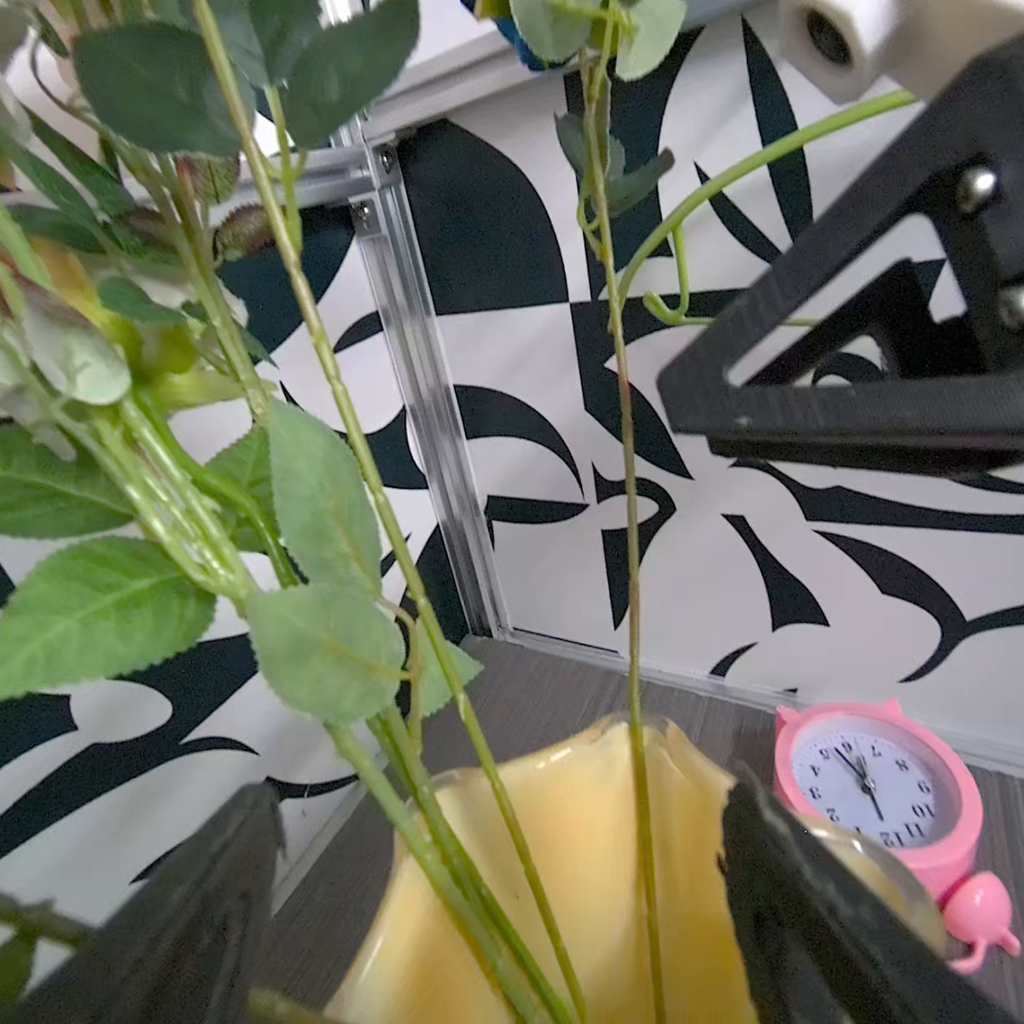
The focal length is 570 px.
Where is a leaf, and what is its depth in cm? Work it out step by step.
Position in the image: (107, 609)
Edge pixels: (71, 546), (99, 678)
Span in the image = sqrt((99 - 71)^2 + (678 - 546)^2) = 135 px
Real span: about 2.9 cm
Depth = focal length * real span / span in the image = 570 * 2.9 / 135 = 12.2 cm
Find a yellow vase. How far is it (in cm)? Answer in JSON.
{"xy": [414, 975], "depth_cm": 15.2}
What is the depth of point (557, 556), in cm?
55.4
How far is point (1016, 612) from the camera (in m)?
0.384
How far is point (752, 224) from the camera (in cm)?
36.4
